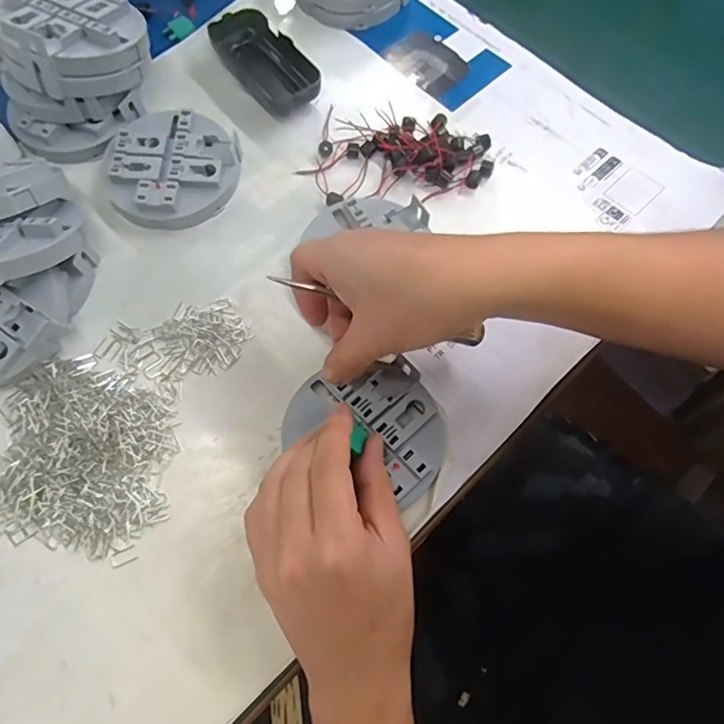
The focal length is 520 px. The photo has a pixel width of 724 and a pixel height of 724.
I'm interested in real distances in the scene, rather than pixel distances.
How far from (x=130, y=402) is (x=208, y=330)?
0.233 ft

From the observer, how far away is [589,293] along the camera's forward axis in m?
0.252

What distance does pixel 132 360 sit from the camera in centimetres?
36.4

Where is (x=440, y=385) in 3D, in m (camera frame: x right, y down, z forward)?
(0.055, 0.016, 0.360)

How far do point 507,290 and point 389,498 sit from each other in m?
0.133

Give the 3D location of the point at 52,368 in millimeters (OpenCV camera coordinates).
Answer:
(-205, 5, 345)

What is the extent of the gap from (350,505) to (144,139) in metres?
0.333

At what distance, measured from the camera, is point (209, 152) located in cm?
40.8

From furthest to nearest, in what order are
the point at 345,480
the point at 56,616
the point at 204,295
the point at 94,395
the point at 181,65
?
the point at 181,65, the point at 204,295, the point at 94,395, the point at 56,616, the point at 345,480

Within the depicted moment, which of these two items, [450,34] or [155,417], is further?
[450,34]

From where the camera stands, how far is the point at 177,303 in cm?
38.1

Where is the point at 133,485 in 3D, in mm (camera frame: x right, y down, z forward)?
(-146, 79, 331)

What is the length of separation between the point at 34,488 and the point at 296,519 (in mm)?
182

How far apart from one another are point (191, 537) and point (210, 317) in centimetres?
15.2

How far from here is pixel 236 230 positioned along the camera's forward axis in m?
0.401

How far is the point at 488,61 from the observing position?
0.468 meters

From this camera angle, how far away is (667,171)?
1.347ft

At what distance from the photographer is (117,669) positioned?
29.7 cm

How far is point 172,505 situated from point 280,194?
24.6 centimetres

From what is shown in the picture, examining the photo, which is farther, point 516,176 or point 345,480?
point 516,176

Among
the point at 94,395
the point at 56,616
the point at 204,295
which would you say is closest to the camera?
the point at 56,616

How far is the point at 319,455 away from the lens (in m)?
0.276

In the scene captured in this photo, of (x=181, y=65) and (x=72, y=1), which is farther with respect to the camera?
(x=181, y=65)
